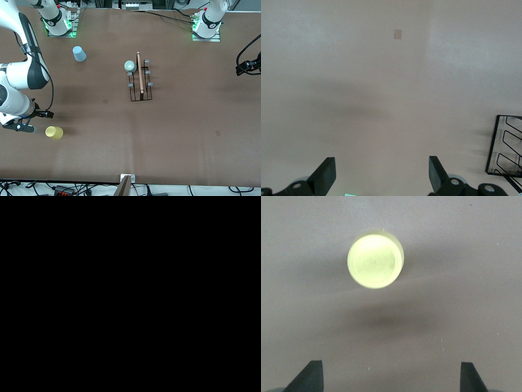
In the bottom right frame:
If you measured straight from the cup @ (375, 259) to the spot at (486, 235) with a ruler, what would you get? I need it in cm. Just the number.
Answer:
18.0
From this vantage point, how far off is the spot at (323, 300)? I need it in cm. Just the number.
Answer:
33.5
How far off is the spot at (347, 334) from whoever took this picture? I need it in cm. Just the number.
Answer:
34.7
